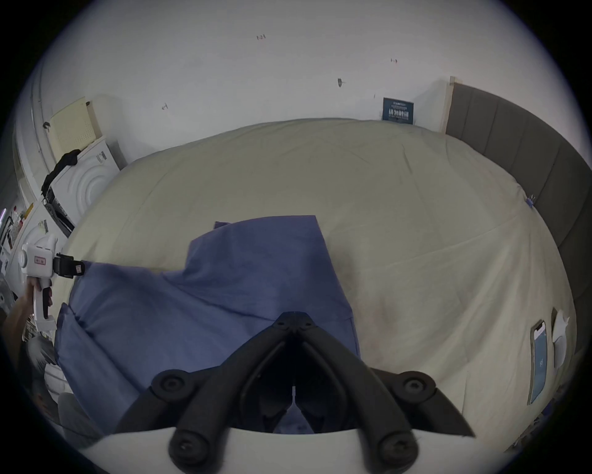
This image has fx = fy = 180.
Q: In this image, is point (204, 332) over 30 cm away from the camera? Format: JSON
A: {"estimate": false}
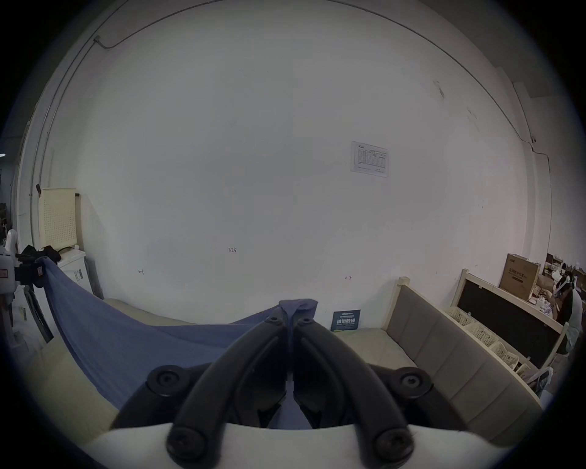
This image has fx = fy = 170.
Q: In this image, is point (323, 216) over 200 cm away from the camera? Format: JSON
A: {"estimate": false}
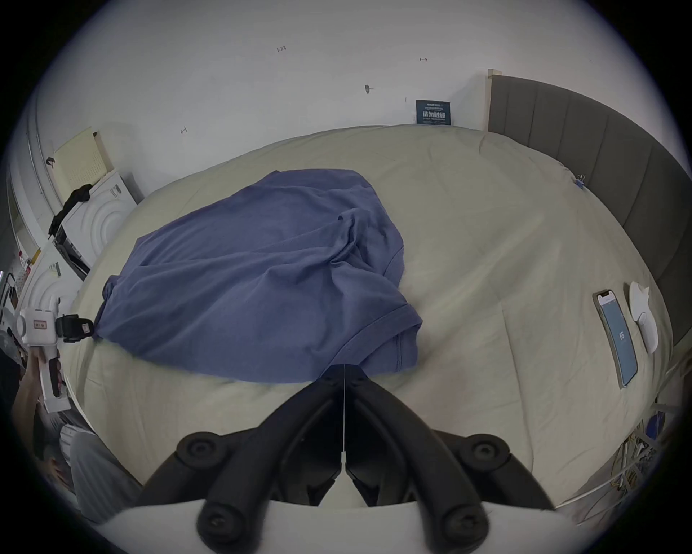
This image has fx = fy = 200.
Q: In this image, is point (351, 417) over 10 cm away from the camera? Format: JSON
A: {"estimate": false}
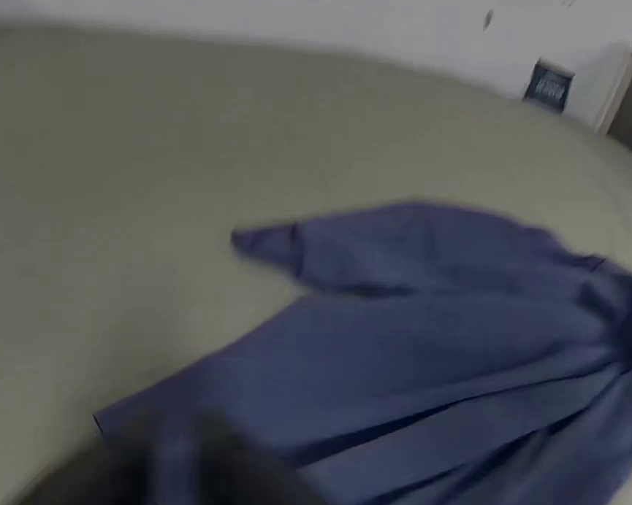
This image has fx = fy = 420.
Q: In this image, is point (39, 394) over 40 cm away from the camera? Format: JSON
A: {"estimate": false}
